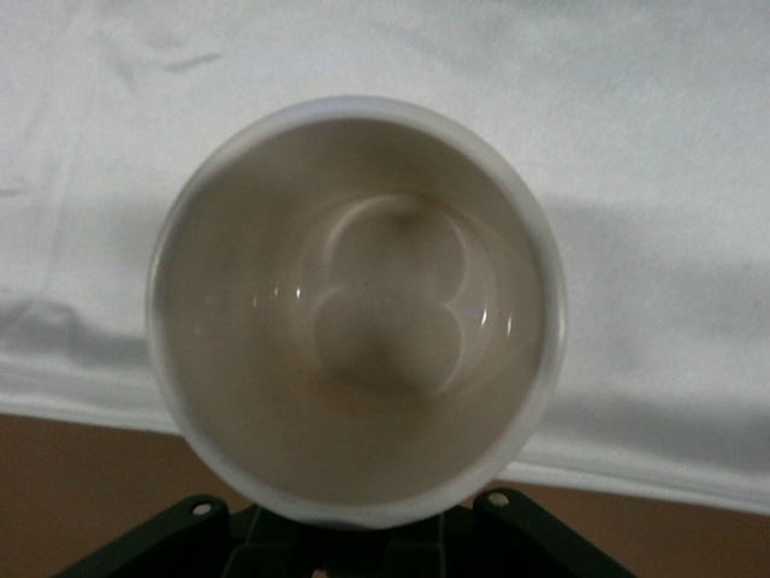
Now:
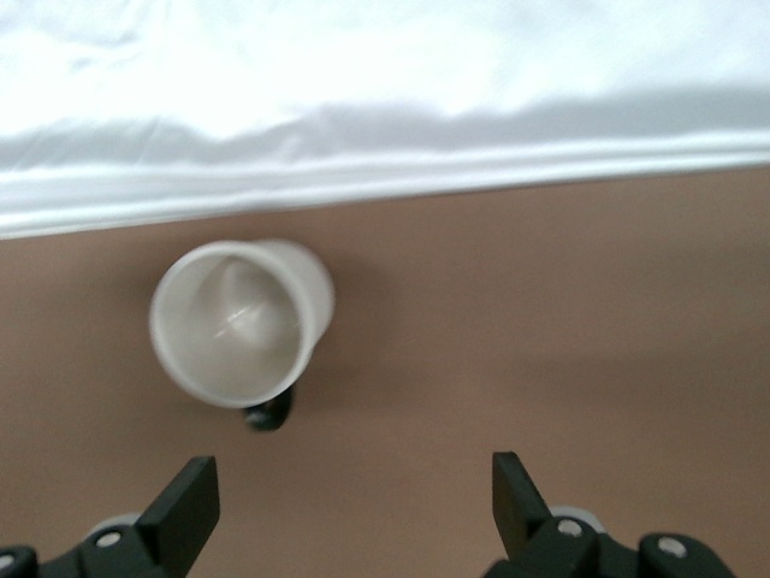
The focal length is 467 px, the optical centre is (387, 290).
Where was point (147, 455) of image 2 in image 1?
out of view
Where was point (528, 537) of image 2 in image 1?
on the gripper
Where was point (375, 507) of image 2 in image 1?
out of view
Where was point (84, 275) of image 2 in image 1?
out of view
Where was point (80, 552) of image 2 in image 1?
on the gripper
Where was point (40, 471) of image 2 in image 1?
out of view
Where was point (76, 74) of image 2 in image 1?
out of view
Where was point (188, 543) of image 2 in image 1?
on the gripper
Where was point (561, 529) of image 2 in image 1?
on the gripper
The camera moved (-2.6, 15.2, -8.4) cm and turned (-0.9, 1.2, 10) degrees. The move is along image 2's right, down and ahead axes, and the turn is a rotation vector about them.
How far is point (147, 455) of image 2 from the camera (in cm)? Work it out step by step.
In image 1: out of view, so can't triangulate
Depth ≈ 37.8 cm
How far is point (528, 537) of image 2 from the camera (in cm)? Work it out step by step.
In image 1: it moves with the camera, so can't triangulate
Depth ≈ 11.2 cm
